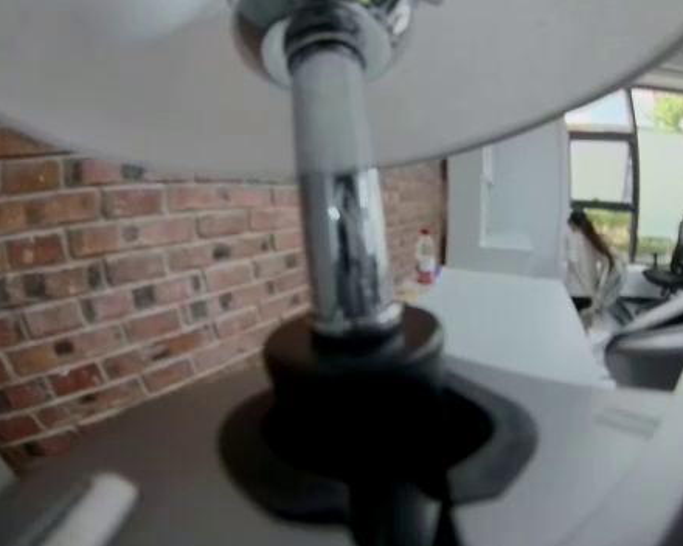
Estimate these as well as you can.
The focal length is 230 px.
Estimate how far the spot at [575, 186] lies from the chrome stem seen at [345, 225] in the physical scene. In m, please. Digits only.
3.40
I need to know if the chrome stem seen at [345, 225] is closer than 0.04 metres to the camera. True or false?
False
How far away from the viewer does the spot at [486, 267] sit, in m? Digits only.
1.45
